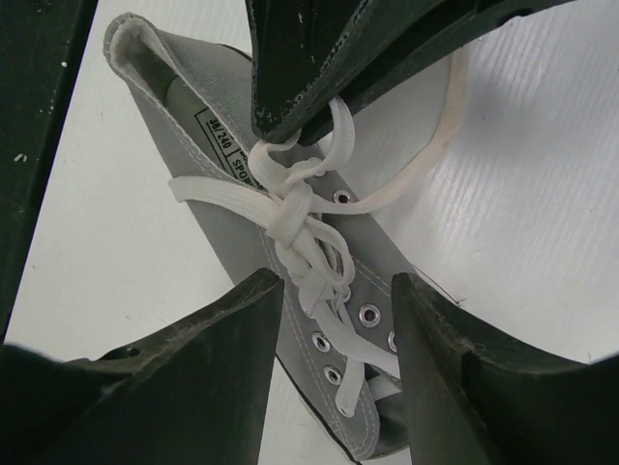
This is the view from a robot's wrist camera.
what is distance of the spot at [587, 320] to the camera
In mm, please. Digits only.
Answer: 194
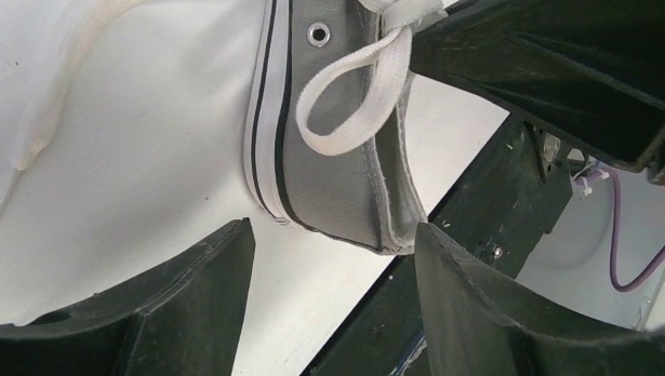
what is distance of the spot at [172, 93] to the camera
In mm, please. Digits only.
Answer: 182
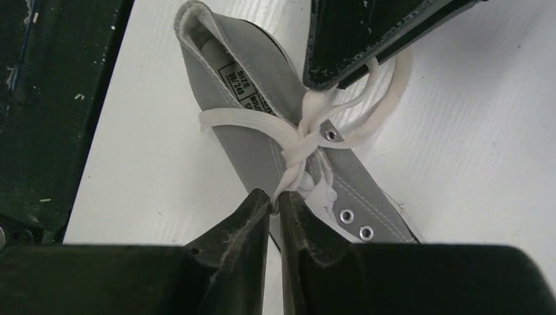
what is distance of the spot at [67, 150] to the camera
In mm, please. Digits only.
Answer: 240
